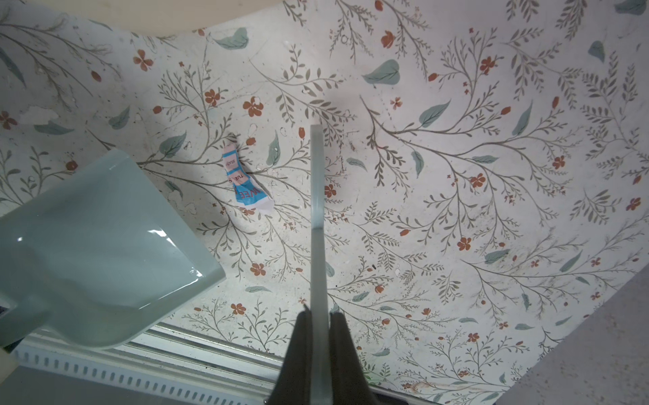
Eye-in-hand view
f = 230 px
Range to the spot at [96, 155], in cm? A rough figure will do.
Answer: Roughly 21 centimeters
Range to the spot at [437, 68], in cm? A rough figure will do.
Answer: Roughly 21 centimeters
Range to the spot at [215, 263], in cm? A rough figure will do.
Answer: Roughly 22 centimeters
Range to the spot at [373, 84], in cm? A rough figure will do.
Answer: Roughly 21 centimeters
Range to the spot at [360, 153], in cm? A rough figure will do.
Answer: Roughly 23 centimeters
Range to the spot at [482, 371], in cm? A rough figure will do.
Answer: Roughly 37 centimeters
